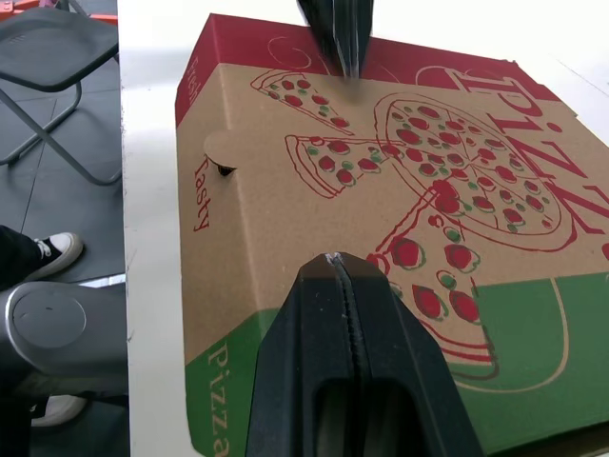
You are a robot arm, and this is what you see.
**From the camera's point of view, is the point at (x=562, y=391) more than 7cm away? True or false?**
true

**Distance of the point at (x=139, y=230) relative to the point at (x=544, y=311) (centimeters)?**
approximately 23.1cm

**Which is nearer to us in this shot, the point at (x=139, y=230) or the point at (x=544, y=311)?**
the point at (x=544, y=311)

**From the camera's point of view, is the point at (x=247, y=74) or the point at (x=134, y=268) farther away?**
the point at (x=134, y=268)

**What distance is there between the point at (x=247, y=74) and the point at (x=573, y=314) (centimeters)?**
approximately 16.1cm

